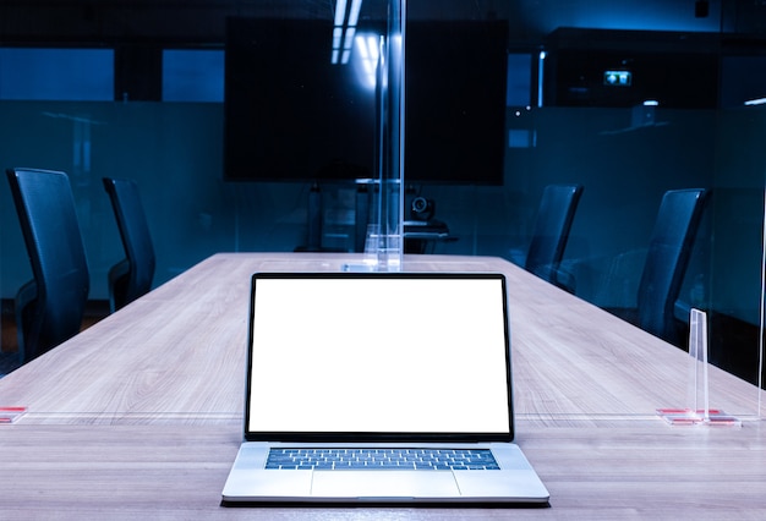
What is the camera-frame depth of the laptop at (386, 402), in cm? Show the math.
Opposite edges: (221, 494), (549, 494)
True size across the line of sight ≈ 32.0 cm
Size in pixels = 549 - 221 = 328 px
Focal length ≈ 810 px
Distance = focal length · true size / size in pixels = 810 · 32.0 / 328 = 79.0 cm
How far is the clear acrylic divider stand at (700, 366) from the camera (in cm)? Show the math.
Opposite edges: (691, 308), (730, 425)
True size across the line of sight ≈ 13.5 cm
Size in pixels = √((730 - 691)² + (425 - 308)²) = 123 px
Distance = focal length · true size / size in pixels = 810 · 13.5 / 123 = 88.9 cm
